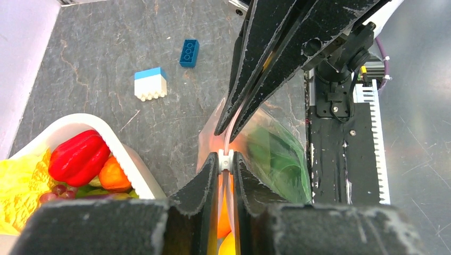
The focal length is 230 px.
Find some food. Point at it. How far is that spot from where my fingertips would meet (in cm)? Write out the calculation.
Where the fingertips would meet: pixel (226, 157), depth ~ 14.9 cm
Food: pixel (80, 155), depth ~ 36.2 cm
Ahead = object depth - fingertip depth = 36.2 - 14.9 = 21.3 cm
Right of the fingertips ~ -23.4 cm
Down from the fingertips ~ 2.5 cm
Distance = sqrt(ahead**2 + right**2 + down**2) = sqrt(21.3**2 + (-23.4)**2 + 2.5**2) = 31.7 cm
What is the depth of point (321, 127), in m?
0.45
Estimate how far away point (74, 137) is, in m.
0.39
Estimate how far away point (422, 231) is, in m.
0.37
